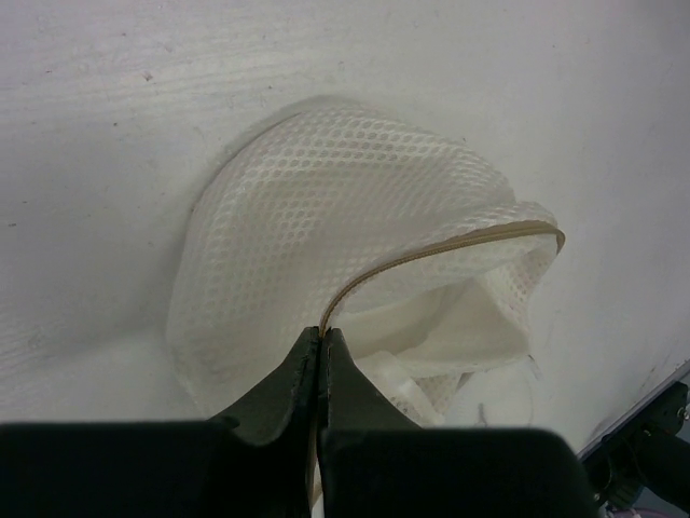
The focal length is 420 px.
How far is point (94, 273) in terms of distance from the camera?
16.2 centimetres

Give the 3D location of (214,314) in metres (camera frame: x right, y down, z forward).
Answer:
(-0.059, 0.022, 0.180)

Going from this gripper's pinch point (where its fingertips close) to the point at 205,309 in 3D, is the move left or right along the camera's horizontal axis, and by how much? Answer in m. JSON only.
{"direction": "left", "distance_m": 0.054}

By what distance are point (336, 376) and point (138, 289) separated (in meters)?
0.114

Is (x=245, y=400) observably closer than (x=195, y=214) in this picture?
Yes

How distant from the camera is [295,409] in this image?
7.8 centimetres

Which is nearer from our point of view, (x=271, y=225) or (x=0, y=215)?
(x=0, y=215)

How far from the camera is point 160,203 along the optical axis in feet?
0.549

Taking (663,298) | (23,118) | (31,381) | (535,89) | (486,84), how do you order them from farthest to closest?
1. (663,298)
2. (535,89)
3. (486,84)
4. (31,381)
5. (23,118)

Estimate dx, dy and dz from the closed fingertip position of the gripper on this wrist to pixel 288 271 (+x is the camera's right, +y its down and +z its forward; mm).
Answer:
(-21, -20, 43)

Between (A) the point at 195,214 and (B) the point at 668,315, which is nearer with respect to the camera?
(A) the point at 195,214

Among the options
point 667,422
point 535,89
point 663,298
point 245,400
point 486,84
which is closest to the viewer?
point 245,400

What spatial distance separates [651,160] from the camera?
0.348m

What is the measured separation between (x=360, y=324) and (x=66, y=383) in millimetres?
133

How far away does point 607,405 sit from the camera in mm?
427

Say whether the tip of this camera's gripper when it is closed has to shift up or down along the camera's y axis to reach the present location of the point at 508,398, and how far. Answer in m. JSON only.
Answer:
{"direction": "down", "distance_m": 0.083}

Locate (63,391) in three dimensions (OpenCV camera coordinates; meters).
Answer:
(-0.116, 0.051, 0.166)

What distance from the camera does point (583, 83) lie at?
27.9cm

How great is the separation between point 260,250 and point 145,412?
0.089 meters

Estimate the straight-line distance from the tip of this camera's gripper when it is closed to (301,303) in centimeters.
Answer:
4.7

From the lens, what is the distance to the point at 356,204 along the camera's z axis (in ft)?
0.644

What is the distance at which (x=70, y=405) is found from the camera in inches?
6.65

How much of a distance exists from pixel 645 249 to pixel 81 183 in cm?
43.5

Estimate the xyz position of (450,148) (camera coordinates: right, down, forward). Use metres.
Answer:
(0.048, -0.056, 0.206)

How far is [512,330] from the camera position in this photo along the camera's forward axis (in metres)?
0.235

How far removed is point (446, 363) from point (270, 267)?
0.113 meters

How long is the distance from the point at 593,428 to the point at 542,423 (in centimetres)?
10.0
